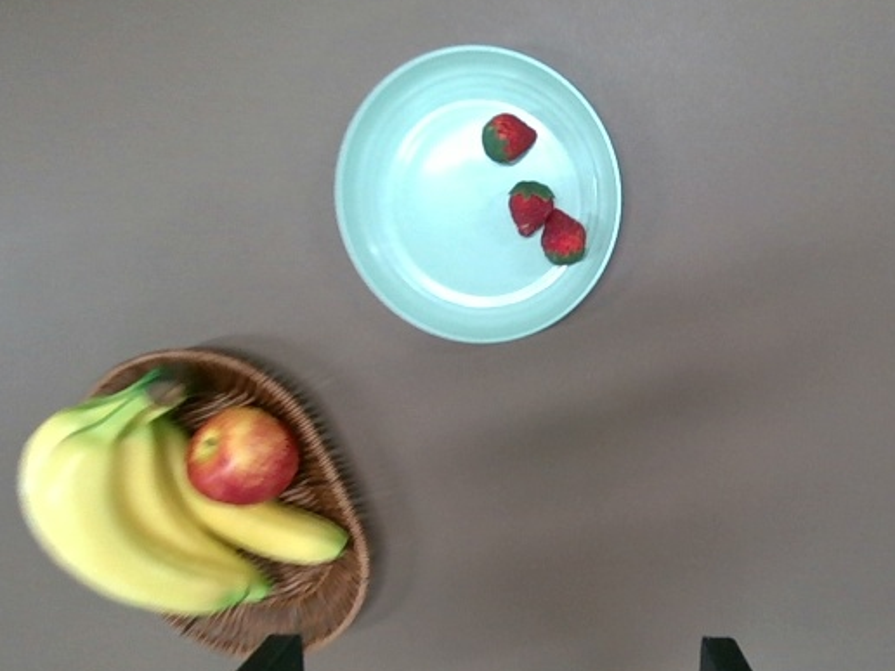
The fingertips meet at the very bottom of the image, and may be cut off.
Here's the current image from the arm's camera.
### What is the fingertip distance to the berries at column 509, row 137?
A: 237 mm
B: 367 mm
B

